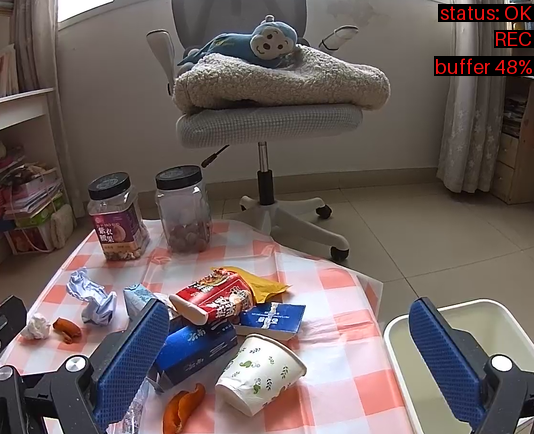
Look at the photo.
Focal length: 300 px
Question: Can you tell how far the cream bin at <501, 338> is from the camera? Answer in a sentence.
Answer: From the lens, the cream bin at <501, 338> is about 13.0 inches away.

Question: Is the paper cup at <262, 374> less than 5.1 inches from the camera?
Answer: no

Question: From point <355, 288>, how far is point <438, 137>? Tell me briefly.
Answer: The distance from point <355, 288> to point <438, 137> is 54.2 inches.

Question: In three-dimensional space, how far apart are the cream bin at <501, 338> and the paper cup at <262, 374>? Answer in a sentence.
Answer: A string stretched from the cream bin at <501, 338> to the paper cup at <262, 374> would measure 15.0 inches.

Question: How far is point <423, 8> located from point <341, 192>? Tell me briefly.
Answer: Between point <423, 8> and point <341, 192>, the distance is 44.2 inches.

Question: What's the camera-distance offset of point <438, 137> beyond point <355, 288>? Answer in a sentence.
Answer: Taking point <355, 288> as the reference, point <438, 137> is farther away by 37.7 inches.

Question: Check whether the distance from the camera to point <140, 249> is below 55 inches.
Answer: yes

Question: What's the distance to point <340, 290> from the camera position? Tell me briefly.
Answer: The distance between the lens and point <340, 290> is 17.8 inches.

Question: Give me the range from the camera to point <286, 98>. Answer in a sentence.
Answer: From the viewpoint of this photo, point <286, 98> is 25.1 inches away.

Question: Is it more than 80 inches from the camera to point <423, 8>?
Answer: no

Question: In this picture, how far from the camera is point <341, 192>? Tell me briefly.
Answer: The camera is separated from point <341, 192> by 57.7 inches.

